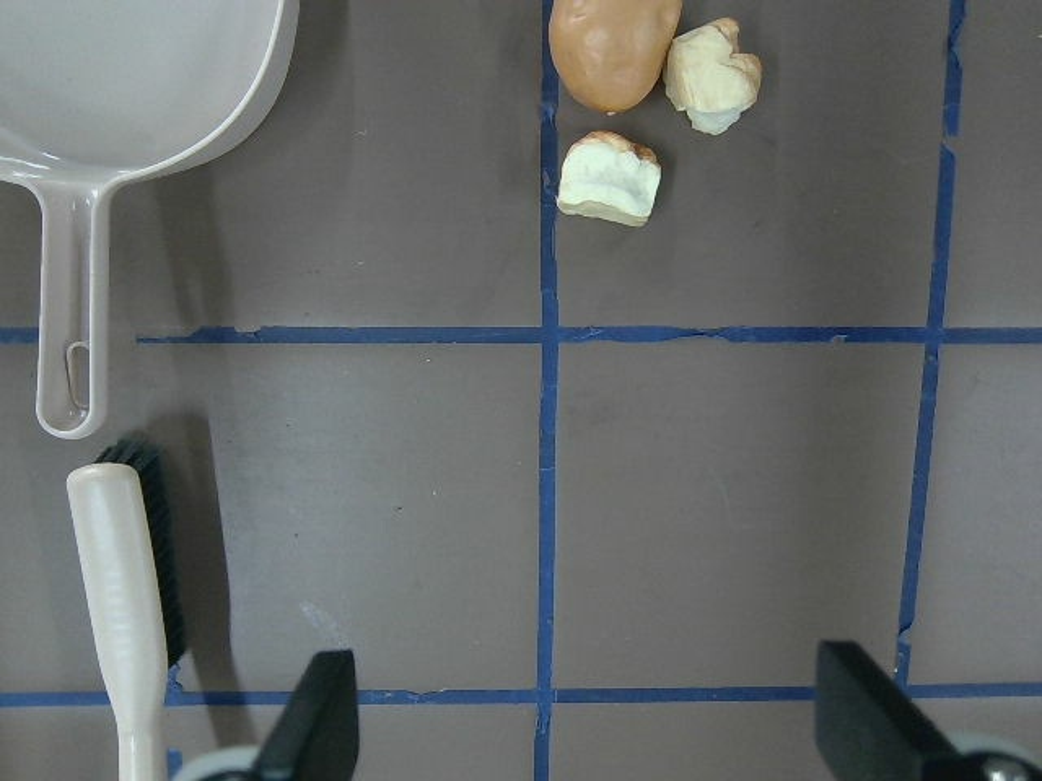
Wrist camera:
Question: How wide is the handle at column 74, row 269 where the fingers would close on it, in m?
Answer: Somewhere near 0.032 m.

